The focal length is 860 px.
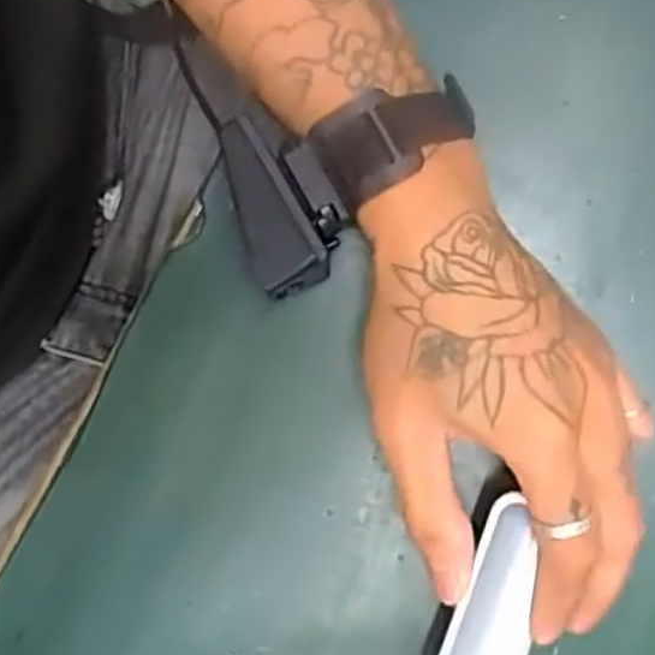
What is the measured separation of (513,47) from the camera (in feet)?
1.172

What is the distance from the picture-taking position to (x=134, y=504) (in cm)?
37.9

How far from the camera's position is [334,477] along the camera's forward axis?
14.59 inches

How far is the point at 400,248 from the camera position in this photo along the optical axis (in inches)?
12.17

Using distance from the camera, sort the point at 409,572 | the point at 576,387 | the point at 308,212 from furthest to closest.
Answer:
the point at 409,572 > the point at 308,212 > the point at 576,387

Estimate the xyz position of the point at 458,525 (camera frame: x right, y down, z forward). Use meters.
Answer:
(0.048, 0.068, 0.316)

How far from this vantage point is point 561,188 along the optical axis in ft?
1.170

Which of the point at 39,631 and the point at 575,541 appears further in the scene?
the point at 39,631

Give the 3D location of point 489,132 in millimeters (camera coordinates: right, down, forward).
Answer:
(71, -85, 358)

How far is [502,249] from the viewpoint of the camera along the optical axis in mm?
311

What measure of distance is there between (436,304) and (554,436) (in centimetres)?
6.0

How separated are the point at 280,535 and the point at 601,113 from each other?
0.223m

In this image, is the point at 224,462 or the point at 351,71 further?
the point at 224,462

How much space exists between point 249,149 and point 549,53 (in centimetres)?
13.9

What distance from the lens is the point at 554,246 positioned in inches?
14.09

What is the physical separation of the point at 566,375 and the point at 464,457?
2.90 inches

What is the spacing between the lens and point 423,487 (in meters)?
0.316

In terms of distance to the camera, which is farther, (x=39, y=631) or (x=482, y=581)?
(x=39, y=631)

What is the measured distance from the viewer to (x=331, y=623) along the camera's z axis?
365 mm

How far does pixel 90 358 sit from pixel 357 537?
203mm

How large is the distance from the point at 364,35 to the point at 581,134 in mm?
110

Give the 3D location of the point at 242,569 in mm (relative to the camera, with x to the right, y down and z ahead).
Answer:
(-32, 93, 372)

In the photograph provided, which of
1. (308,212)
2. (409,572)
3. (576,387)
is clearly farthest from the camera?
(409,572)
